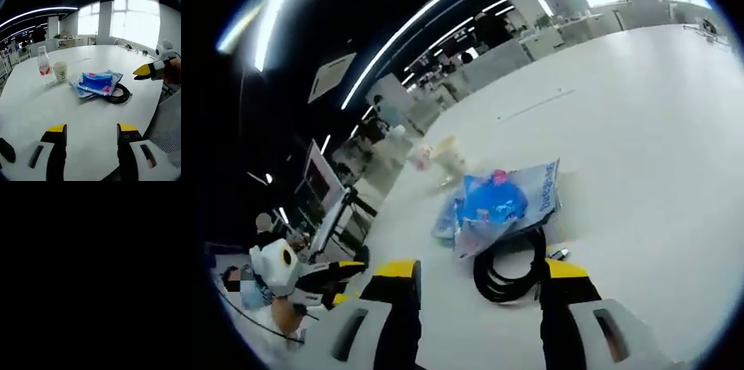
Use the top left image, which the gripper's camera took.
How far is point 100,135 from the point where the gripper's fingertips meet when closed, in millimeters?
94

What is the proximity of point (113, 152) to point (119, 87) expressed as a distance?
0.249 meters

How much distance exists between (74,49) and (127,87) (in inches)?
31.85

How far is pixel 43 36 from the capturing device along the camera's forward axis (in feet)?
5.770

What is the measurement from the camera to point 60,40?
9.058 feet

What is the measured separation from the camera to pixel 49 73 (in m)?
0.289

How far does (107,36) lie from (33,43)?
265.7 centimetres

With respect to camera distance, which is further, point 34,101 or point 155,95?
point 155,95

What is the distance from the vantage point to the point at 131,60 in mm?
692

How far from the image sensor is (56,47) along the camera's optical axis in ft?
3.494

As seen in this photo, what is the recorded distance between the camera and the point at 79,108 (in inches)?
9.75

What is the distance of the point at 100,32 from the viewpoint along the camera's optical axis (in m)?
2.544

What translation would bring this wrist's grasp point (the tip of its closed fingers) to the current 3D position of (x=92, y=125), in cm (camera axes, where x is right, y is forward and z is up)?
(0.6, 8.1, -4.8)

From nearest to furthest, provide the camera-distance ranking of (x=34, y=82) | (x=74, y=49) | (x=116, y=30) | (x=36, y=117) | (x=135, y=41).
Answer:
(x=36, y=117), (x=34, y=82), (x=74, y=49), (x=135, y=41), (x=116, y=30)

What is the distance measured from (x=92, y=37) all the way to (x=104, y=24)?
94.1 cm

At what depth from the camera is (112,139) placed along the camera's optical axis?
0.570 ft

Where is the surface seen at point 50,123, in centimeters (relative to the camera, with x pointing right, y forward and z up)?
(-11.7, 19.9, -9.8)

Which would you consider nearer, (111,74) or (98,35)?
(111,74)

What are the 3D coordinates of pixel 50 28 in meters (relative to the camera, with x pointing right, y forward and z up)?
(-2.856, 3.765, 4.337)

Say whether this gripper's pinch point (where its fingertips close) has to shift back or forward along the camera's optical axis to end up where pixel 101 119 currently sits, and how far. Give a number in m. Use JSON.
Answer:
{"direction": "forward", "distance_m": 0.096}

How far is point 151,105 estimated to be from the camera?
0.256 meters

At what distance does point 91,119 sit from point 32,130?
0.621 feet

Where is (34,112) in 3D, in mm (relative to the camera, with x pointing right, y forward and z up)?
(-196, 220, -76)

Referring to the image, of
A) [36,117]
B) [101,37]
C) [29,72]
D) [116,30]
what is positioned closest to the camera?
[36,117]

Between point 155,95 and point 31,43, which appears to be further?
point 31,43

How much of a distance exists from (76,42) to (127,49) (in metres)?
2.554

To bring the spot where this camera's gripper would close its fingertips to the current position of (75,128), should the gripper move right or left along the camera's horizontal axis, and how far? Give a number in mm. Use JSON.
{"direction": "left", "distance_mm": 41}
